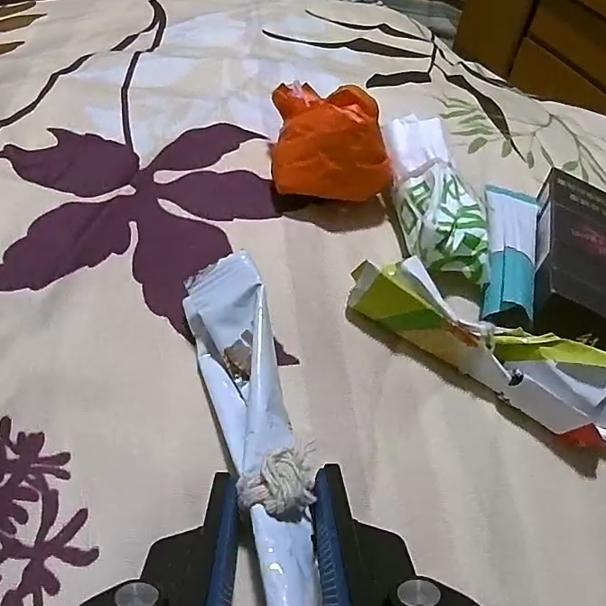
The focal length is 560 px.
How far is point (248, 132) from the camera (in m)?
0.218
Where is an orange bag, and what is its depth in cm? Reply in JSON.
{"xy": [330, 152], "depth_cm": 17.3}
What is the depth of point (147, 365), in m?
0.145
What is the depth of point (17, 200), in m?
0.179
